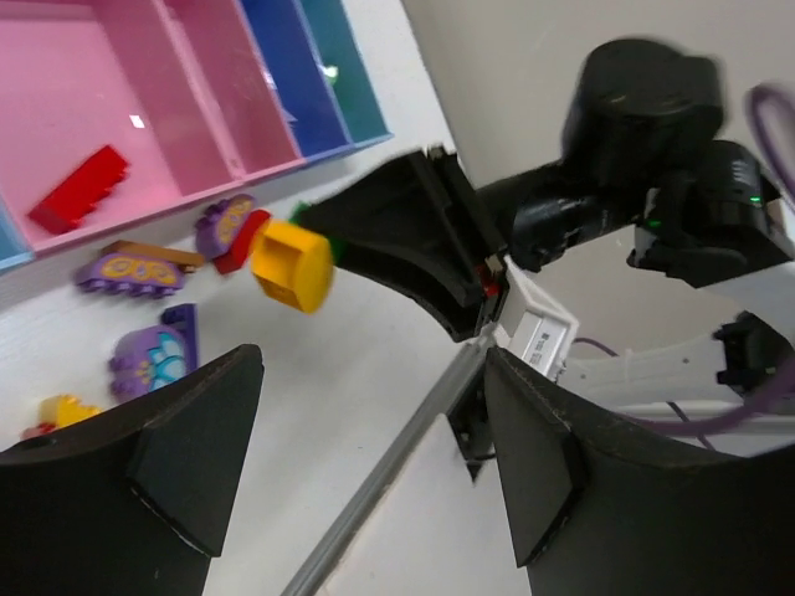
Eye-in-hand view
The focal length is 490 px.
<question>I need to line up with the yellow oval lego at 291,257. How far sideways?</question>
<answer>2.0 inches to the left to line up with the yellow oval lego at 291,257.</answer>
<question>How much space is there between your fingertips and the red lego at 62,210?</question>
<answer>I estimate 10.3 inches.</answer>
<question>how far away is the yellow oval lego at 291,257 from the camera in this shot</question>
<answer>About 11.1 inches from the camera.</answer>
